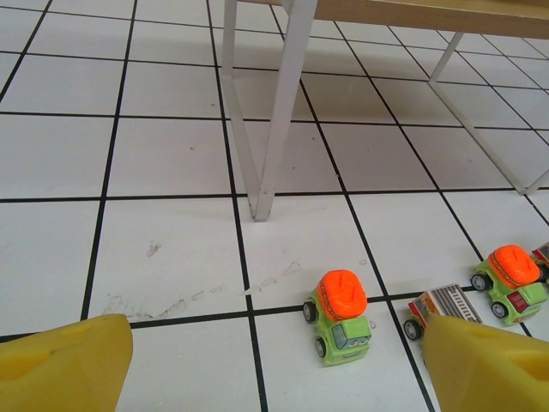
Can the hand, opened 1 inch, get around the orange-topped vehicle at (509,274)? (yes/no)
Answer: no
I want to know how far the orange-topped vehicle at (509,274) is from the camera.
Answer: 9.3 inches.
